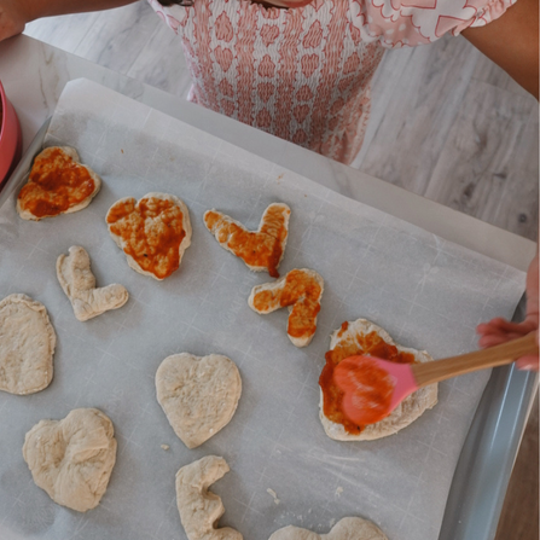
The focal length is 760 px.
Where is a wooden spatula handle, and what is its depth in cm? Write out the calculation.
Location: (475, 360)
Opposite edges: (414, 377), (536, 343)
Apparent span = √((536 - 414)² + (377 - 343)²) = 127 px
Real span ≈ 10.0 cm
Distance from the camera = focal length × real span / apparent span = 760 × 10.0 / 127 = 59.8 cm
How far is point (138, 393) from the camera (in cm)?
68.7
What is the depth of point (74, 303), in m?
0.70
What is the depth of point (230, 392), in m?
0.68
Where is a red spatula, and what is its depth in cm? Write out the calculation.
Location: (405, 378)
Opposite edges: (344, 395), (535, 344)
Apparent span = √((535 - 344)² + (395 - 344)²) = 198 px
Real span ≈ 16.6 cm
Distance from the camera = focal length × real span / apparent span = 760 × 16.6 / 198 = 63.7 cm
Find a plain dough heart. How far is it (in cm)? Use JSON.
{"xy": [7, 348], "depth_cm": 69.4}
